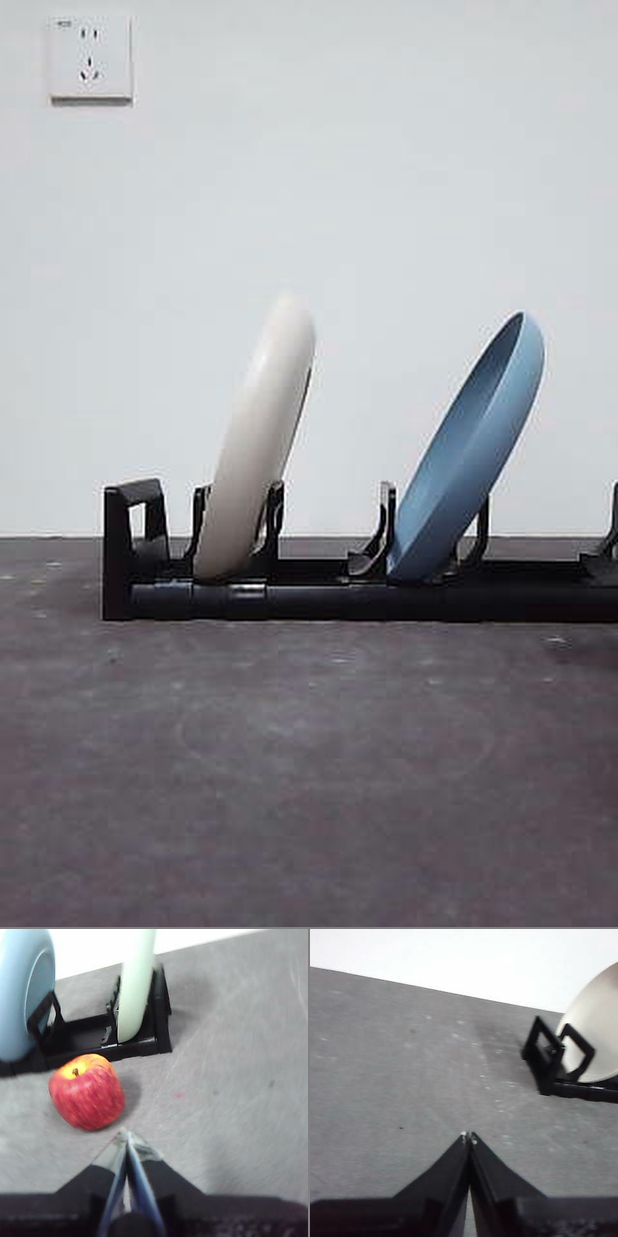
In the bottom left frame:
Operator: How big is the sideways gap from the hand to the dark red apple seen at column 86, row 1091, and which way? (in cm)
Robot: 3.7 cm left.
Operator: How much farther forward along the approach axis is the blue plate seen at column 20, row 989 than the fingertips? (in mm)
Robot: 236 mm.
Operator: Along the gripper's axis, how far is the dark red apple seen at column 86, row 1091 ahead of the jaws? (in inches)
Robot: 5.1 in.
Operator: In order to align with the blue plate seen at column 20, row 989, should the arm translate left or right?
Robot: Left.
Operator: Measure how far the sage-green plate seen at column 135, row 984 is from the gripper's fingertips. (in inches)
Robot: 8.4 in.
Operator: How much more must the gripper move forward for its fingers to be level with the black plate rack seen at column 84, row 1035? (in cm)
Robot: 35.1 cm.
